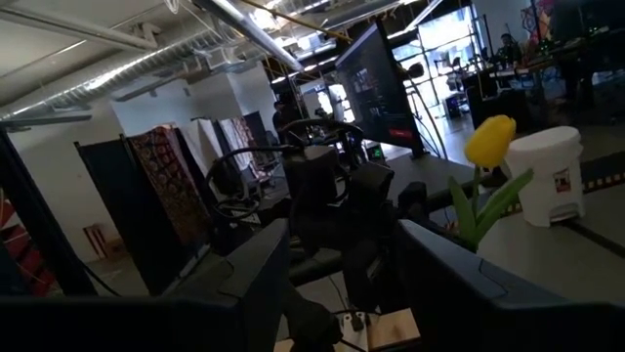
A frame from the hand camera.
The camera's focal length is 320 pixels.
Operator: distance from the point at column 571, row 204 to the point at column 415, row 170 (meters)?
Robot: 1.64 metres
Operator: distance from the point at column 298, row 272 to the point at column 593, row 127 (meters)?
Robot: 4.11 metres
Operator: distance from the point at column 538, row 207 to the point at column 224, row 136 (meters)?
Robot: 4.30 metres
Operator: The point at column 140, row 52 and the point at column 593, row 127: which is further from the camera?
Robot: the point at column 140, row 52
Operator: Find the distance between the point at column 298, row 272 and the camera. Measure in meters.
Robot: 0.94 metres
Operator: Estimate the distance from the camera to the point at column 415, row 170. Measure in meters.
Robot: 1.21 metres
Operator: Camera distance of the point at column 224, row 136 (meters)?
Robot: 5.15 metres
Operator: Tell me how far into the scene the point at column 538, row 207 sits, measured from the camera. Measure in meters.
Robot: 2.20 metres
